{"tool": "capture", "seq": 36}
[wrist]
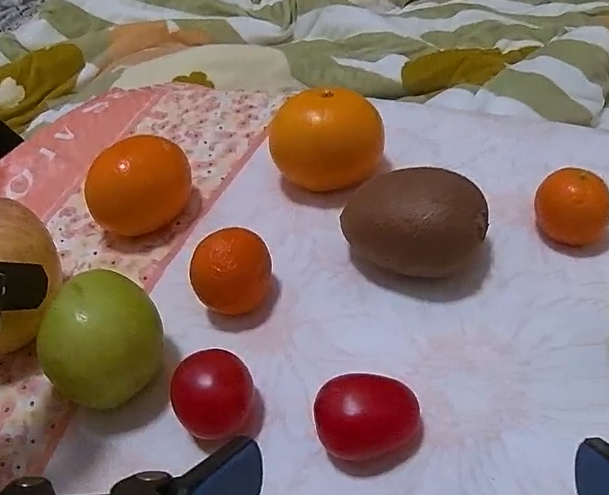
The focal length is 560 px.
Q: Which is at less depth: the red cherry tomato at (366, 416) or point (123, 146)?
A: the red cherry tomato at (366, 416)
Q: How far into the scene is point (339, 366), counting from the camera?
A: about 0.215 m
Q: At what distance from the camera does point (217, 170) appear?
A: about 0.330 m
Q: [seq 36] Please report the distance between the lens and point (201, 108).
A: about 0.392 m
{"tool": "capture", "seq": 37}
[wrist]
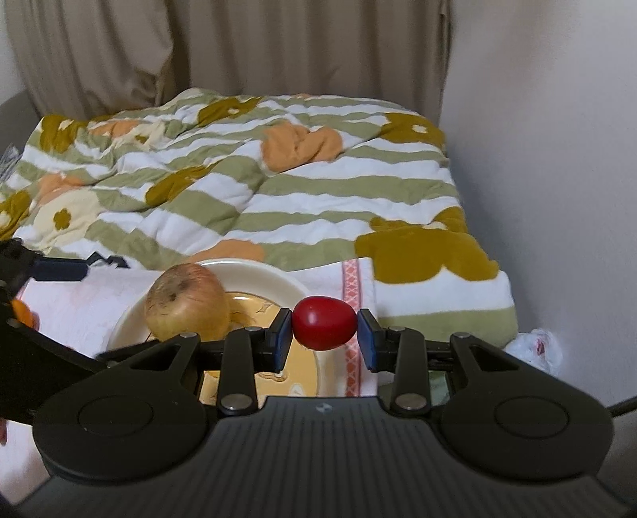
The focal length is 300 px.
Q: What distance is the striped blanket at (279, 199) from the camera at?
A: about 0.668 m
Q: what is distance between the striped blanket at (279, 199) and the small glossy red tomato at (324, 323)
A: about 0.562 m
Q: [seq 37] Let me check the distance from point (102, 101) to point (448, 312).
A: about 1.595 m
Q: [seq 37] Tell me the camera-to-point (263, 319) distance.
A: about 0.252 m
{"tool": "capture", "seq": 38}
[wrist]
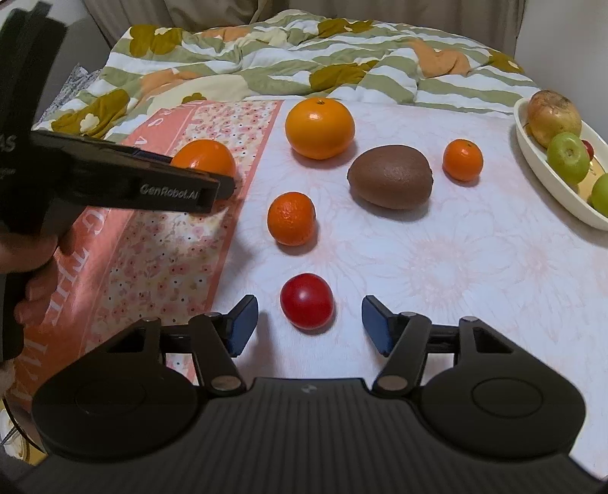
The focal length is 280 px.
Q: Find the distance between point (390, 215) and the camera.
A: about 0.210 m
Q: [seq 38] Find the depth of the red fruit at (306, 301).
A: about 0.157 m
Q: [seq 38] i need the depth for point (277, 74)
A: about 0.678 m
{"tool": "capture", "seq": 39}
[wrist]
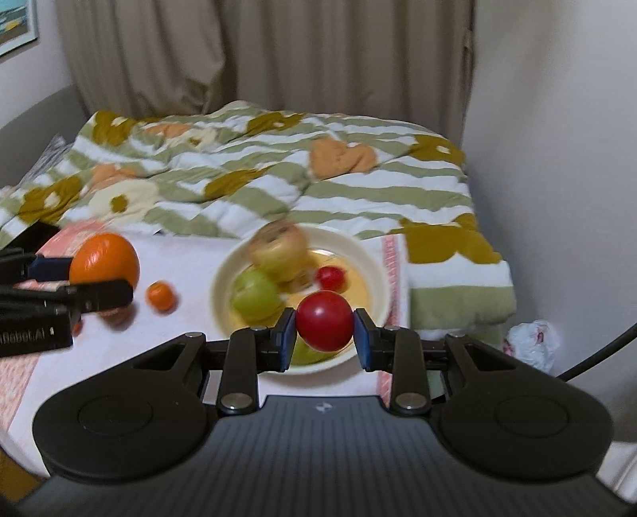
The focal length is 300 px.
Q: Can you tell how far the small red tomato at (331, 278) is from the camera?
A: about 0.336 m
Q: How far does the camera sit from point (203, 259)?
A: about 0.392 m
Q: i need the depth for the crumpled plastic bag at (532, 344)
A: about 0.536 m
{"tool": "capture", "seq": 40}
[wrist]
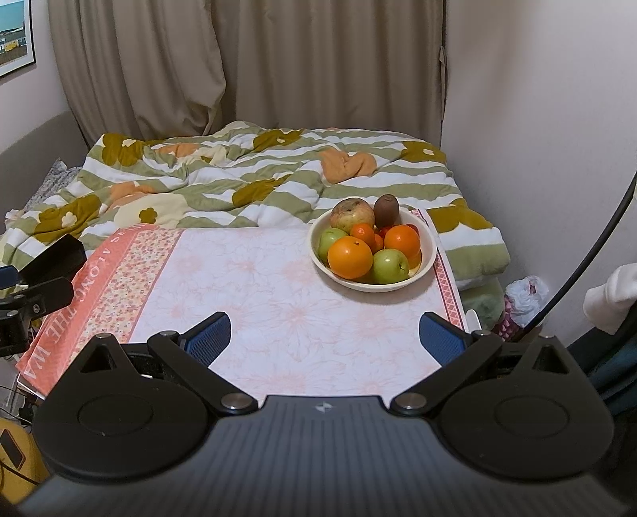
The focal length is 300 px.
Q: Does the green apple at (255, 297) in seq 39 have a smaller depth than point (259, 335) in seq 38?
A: no
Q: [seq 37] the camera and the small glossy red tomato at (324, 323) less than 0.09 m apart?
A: no
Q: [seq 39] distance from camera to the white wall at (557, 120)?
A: about 0.502 m
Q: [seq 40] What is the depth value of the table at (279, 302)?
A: about 0.412 m
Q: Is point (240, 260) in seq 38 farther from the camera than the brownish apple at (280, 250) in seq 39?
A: no
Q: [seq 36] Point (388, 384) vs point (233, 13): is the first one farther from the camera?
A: no
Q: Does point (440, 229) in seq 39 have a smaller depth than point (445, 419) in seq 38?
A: no
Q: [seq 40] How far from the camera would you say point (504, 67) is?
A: about 0.732 m
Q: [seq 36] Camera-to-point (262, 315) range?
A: about 0.242 m
